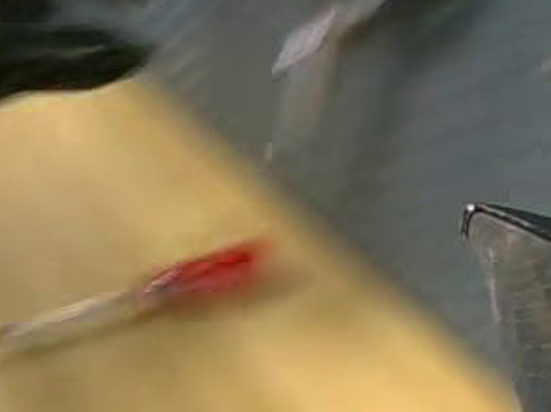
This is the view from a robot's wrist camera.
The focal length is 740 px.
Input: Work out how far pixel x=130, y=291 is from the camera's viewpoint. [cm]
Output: around 44 cm
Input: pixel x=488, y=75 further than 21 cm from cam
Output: yes
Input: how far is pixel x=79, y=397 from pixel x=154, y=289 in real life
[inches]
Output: around 3 in
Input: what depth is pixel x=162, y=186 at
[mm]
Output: around 527 mm
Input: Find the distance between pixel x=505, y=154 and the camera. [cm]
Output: around 34 cm
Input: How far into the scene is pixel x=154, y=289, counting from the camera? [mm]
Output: around 434 mm
